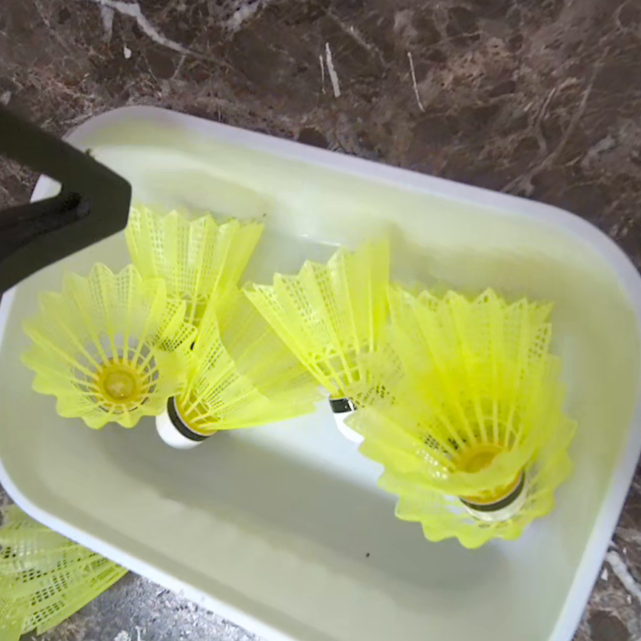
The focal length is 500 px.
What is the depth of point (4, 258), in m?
0.133
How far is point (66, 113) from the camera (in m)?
0.284
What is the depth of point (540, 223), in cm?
16.1
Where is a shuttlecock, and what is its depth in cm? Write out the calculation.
Location: (111, 333)
Endpoints: (71, 417), (141, 275)
Size in pixels = sqrt((141 - 71)^2 + (417 - 275)^2) = 158 px
Physical size: about 6.7 cm
Distance from the camera = focal length * physical size / size in pixels = 500 * 6.7 / 158 = 21.2 cm
